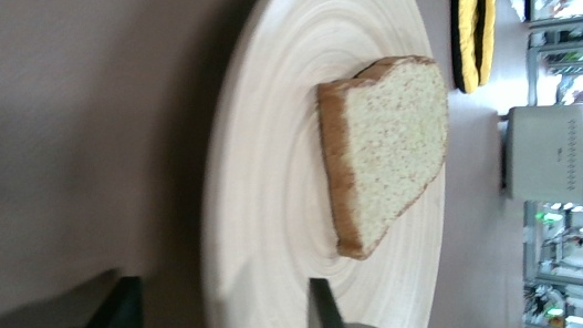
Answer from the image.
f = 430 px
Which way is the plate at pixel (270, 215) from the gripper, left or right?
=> Right.
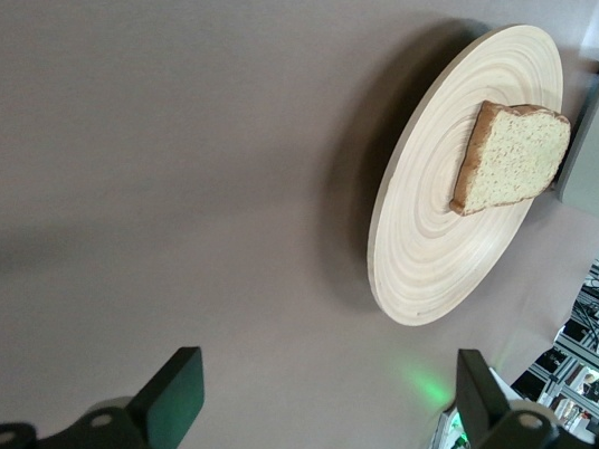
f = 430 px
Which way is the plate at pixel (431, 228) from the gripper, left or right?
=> Right.
